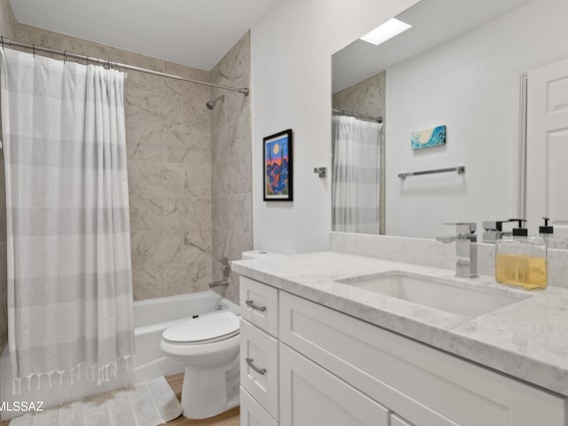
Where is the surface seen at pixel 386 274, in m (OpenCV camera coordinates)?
(0.37, 0.22, 1.13)

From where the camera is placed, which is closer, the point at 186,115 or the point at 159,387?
the point at 159,387

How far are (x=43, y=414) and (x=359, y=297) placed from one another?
2.12 metres

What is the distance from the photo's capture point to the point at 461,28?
111 cm

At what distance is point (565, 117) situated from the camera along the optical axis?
87 cm

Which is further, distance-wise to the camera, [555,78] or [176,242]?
[176,242]

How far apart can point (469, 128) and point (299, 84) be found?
3.46 ft

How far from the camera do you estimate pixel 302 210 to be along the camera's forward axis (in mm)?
1862

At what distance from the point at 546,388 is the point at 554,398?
0.04ft

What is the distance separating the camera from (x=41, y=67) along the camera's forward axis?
1871mm

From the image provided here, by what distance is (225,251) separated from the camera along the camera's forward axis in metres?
2.80

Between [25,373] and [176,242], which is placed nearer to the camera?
[25,373]

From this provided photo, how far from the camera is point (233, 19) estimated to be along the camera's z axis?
2.23m

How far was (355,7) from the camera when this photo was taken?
1.48m

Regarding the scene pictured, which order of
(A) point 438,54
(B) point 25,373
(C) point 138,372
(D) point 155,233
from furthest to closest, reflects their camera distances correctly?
(D) point 155,233
(C) point 138,372
(B) point 25,373
(A) point 438,54

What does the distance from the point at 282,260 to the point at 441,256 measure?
0.63m

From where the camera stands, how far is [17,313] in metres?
1.75

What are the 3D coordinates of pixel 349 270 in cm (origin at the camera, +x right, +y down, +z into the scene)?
(24, 21, 113)

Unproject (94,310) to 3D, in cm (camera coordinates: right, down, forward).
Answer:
(-123, 63, 195)

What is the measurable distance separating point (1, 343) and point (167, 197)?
1518mm

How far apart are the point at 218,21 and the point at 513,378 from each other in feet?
8.41

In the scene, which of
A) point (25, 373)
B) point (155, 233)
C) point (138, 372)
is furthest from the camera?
point (155, 233)

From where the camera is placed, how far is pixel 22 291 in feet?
5.76
